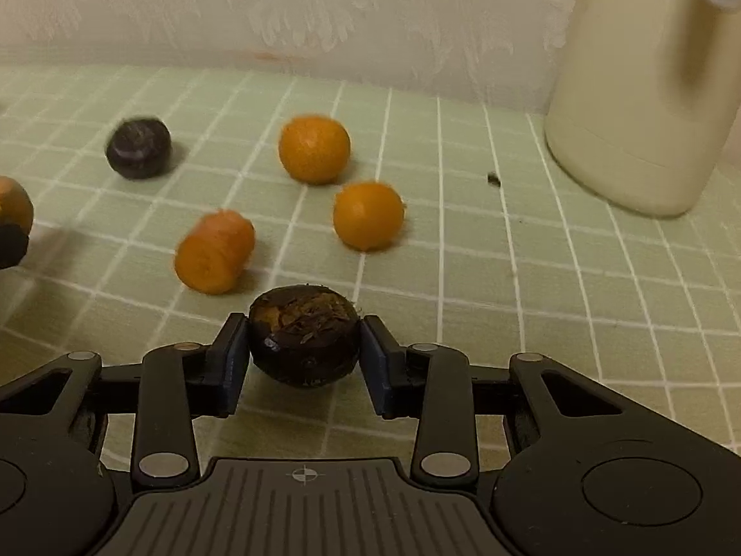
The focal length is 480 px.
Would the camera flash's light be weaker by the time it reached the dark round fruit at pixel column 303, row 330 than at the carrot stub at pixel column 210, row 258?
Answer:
No.
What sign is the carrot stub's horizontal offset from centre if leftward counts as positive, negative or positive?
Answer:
Positive.
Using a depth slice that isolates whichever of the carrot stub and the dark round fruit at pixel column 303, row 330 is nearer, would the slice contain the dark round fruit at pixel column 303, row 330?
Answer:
Yes.
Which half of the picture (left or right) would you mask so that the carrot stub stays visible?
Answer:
Right.
